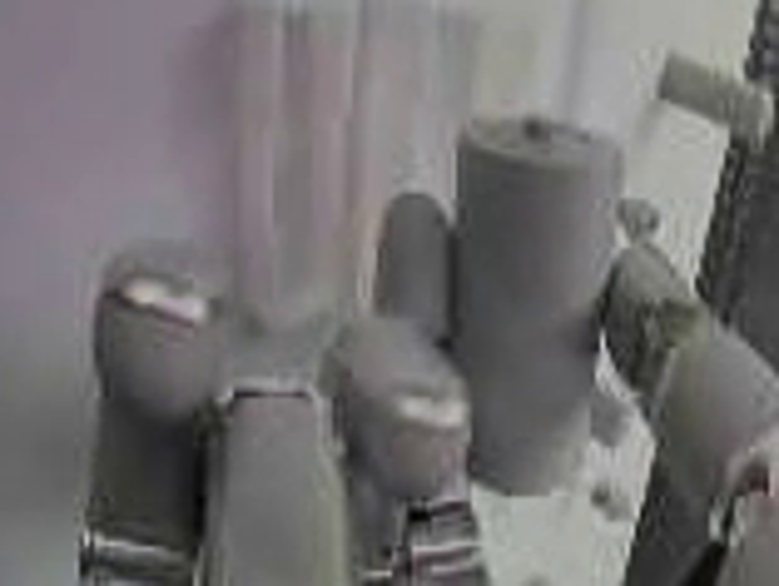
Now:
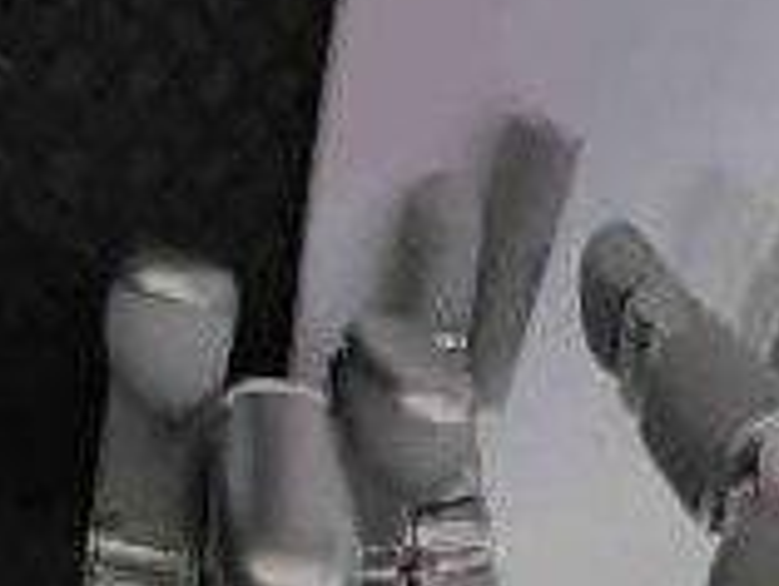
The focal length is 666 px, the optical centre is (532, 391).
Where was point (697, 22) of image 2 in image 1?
out of view
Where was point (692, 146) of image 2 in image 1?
out of view
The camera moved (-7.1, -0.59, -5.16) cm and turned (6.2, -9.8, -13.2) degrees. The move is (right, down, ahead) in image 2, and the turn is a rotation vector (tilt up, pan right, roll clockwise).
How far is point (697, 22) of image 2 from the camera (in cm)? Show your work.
Same point in image 1: out of view, so can't triangulate
Depth: about 14.9 cm
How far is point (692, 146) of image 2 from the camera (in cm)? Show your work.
Same point in image 1: out of view, so can't triangulate
Depth: about 16.6 cm
